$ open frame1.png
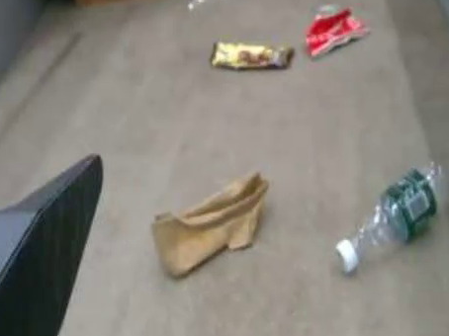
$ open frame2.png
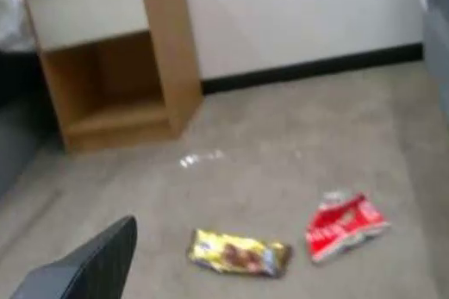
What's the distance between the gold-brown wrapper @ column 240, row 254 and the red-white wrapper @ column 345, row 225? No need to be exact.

20 cm

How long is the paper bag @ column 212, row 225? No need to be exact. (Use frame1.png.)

17 cm

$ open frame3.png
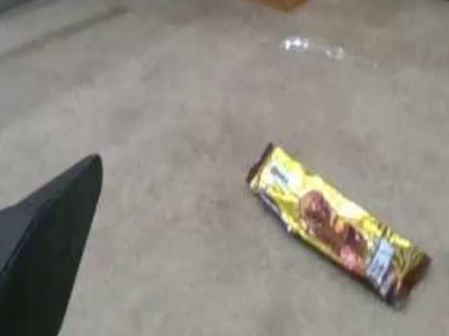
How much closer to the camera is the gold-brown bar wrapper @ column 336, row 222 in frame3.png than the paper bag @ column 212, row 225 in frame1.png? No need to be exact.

23 cm

